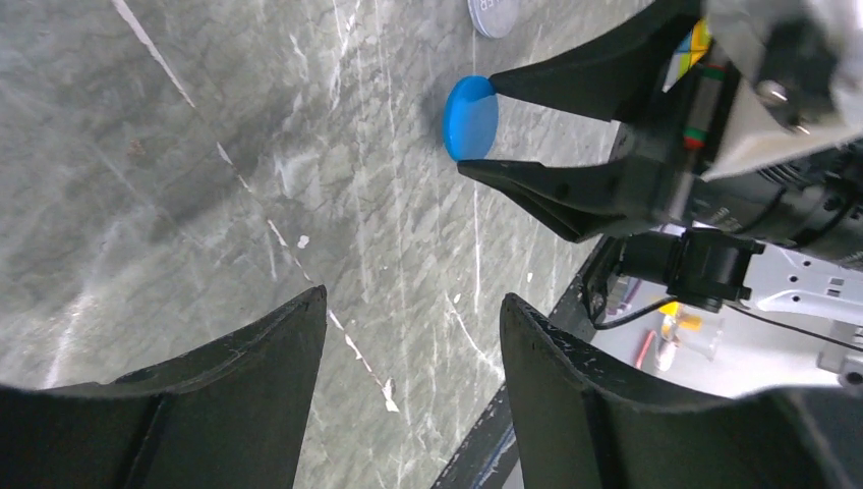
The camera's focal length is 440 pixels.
Distance between end-effector fingertips and the blue disc? In cm, please.
Answer: 14.0 cm.
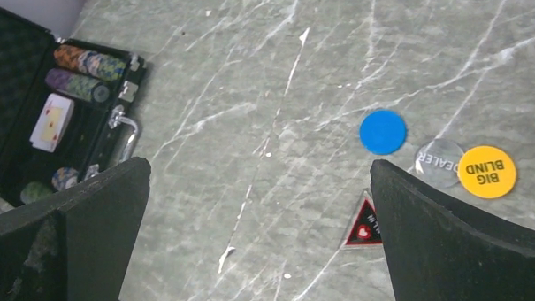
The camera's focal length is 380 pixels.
Distance between end-effector fingertips and the blue disc? In cm, please.
Answer: 30.6 cm.
